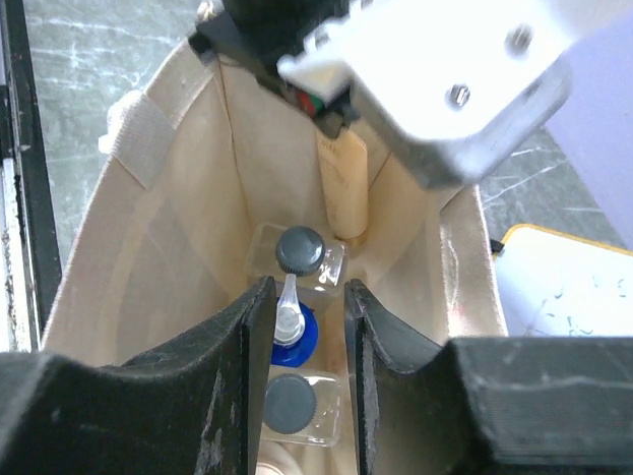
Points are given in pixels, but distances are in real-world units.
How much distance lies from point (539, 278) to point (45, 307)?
1.761 feet

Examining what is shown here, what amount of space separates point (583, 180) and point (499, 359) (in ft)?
2.248

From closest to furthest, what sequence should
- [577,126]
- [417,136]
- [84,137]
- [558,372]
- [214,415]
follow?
[558,372] → [214,415] → [417,136] → [84,137] → [577,126]

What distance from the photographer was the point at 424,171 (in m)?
0.106

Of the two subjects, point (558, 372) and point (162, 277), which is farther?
point (162, 277)

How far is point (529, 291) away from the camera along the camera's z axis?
0.437m

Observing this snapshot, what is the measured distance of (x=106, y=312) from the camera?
0.179 m

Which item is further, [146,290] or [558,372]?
[146,290]

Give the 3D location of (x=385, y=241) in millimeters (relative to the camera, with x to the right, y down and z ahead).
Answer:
(50, 3, 291)

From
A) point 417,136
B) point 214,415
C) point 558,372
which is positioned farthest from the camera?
point 417,136

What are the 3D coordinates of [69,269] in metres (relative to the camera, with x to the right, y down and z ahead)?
(-0.095, 0.012, 0.155)

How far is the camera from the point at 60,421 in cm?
3.2

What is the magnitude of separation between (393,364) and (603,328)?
16.67 inches

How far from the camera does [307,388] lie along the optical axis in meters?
0.249

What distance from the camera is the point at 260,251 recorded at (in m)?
0.299

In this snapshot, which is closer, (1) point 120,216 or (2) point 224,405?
(2) point 224,405

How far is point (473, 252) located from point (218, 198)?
0.187 metres

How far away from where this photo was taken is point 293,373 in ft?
0.843

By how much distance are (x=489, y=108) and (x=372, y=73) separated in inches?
1.21

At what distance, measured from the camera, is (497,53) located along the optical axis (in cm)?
9.1

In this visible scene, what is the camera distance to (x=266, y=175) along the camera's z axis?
0.983 feet

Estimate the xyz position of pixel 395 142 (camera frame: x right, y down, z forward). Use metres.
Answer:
(0.021, -0.025, 0.104)

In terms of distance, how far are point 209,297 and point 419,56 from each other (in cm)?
27.2
